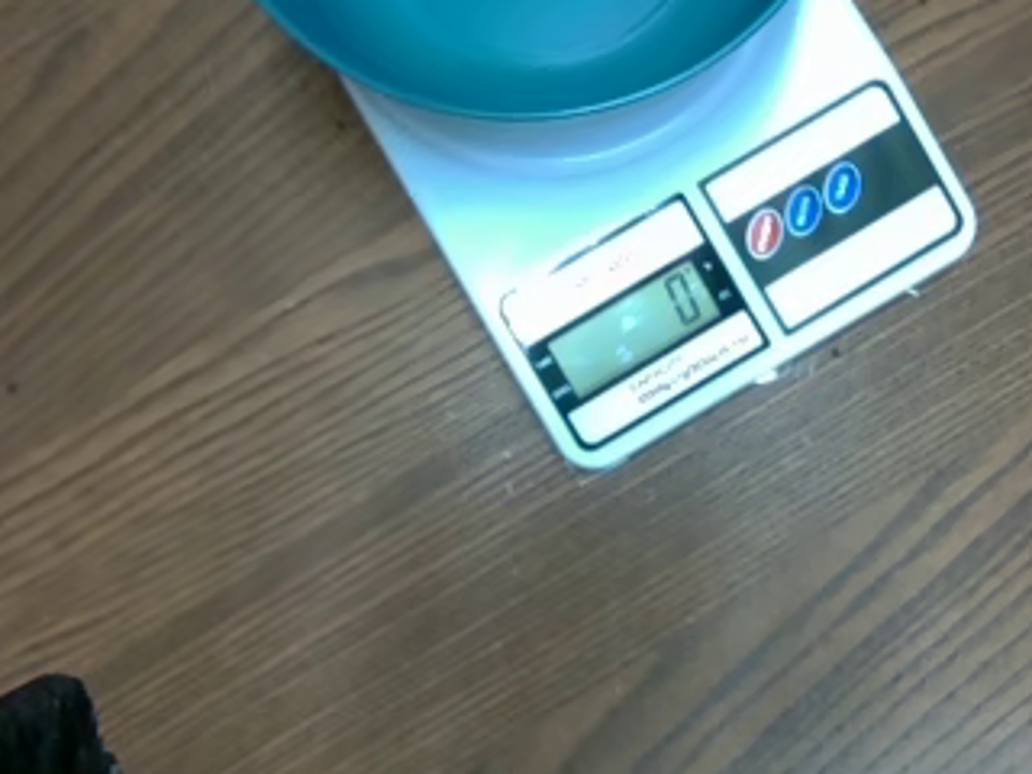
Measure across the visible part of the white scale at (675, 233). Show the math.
True size ≈ 15.2 cm
Edges: (465, 287), (882, 48)
Size in pixels = √((882 - 465)² + (287 - 48)²) = 481 px
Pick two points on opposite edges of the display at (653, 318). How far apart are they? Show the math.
True size ≈ 5.2 cm
Edges: (565, 371), (707, 287)
Size in pixels = √((707 - 565)² + (371 - 287)²) = 165 px
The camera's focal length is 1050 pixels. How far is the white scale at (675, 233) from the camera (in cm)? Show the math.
Depth = focal length · true size / size in pixels = 1050 · 15.2 / 481 = 33.2 cm
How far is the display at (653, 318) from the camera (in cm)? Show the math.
Depth = focal length · true size / size in pixels = 1050 · 5.2 / 165 = 33.1 cm
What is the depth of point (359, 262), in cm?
35.0
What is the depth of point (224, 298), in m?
0.349
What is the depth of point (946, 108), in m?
0.352
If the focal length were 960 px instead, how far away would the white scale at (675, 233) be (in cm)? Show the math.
Depth = focal length · true size / size in pixels = 960 · 15.2 / 481 = 30.3 cm
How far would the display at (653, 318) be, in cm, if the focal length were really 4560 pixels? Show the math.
Depth = focal length · true size / size in pixels = 4560 · 5.2 / 165 = 143.7 cm
